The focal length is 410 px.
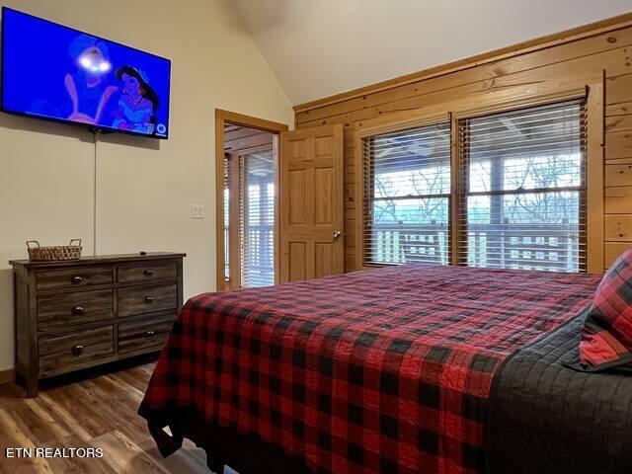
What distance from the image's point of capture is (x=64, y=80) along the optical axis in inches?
109

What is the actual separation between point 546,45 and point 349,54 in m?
1.67

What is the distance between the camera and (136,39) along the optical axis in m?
3.33

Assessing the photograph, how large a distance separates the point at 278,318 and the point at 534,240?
255cm

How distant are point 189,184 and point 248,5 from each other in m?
1.84

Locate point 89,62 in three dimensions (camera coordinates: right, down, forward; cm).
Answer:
(-157, -121, 288)

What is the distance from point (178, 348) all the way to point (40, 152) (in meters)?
2.05

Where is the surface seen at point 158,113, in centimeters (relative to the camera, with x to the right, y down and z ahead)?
(-126, -100, 333)

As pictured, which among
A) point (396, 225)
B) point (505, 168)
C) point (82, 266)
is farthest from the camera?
point (396, 225)

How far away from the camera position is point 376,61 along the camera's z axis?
12.7 feet

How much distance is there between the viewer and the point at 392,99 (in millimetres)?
3939

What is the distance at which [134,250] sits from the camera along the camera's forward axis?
130 inches

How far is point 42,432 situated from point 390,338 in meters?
1.92

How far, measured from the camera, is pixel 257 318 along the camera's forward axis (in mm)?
1354

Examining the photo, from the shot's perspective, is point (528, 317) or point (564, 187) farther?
point (564, 187)

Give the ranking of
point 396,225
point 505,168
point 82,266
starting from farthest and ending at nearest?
point 396,225
point 505,168
point 82,266

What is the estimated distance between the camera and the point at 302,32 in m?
3.94

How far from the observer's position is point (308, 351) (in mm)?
1145

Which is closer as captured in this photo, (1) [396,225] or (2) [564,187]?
(2) [564,187]

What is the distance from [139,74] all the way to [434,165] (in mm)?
2526

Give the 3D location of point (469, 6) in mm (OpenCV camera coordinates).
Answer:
(1159, -1741, 3131)

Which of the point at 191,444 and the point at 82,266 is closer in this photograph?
the point at 191,444

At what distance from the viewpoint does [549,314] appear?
130cm
